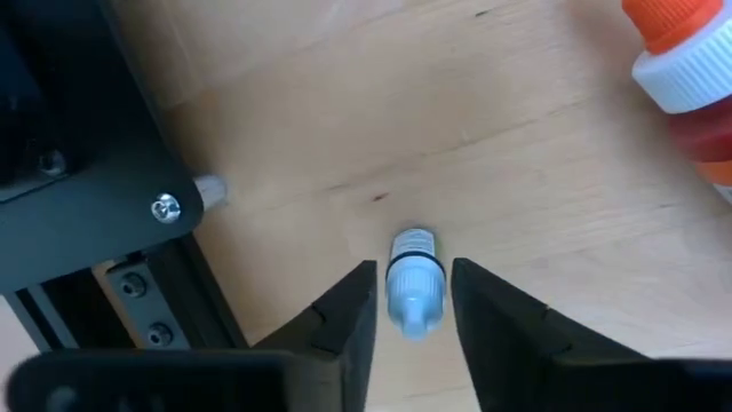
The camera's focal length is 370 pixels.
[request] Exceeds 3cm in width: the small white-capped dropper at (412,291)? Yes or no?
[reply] No
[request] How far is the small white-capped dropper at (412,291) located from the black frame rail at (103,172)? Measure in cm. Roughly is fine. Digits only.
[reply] 10
